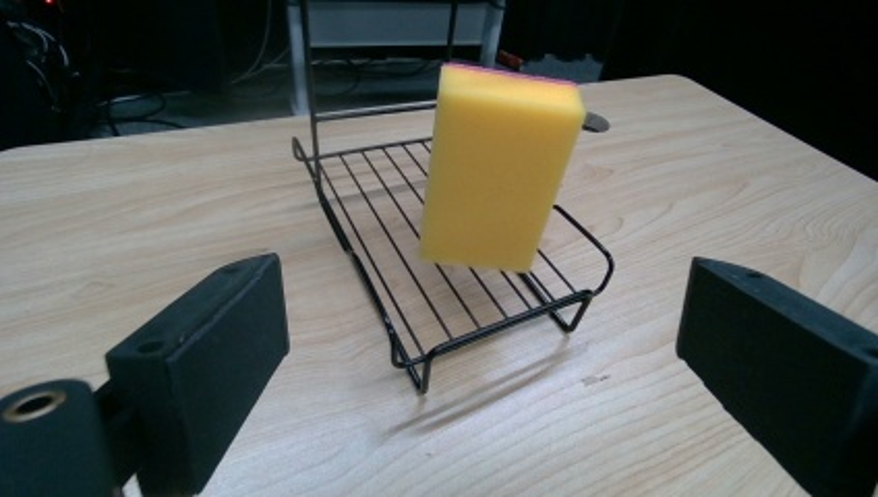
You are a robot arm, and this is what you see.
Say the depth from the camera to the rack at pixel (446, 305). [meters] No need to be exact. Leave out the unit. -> 0.30
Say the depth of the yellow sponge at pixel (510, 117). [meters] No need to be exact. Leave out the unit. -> 0.21
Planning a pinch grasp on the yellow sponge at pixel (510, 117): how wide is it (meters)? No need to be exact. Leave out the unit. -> 0.07
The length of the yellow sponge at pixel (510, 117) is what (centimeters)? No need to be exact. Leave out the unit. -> 11
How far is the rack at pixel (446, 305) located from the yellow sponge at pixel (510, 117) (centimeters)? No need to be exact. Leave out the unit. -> 14
